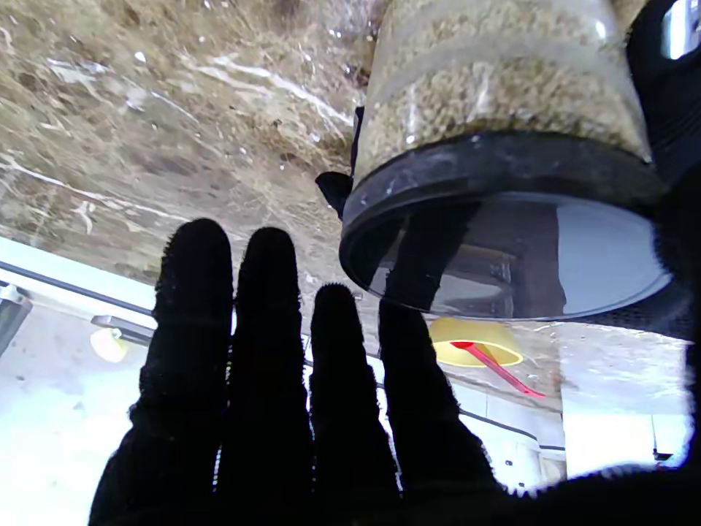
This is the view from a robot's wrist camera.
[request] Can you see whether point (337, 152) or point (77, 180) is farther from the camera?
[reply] Point (77, 180)
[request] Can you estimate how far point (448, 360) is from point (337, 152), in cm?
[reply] 31.2 cm
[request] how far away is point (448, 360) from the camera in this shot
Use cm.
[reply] 44.7 cm
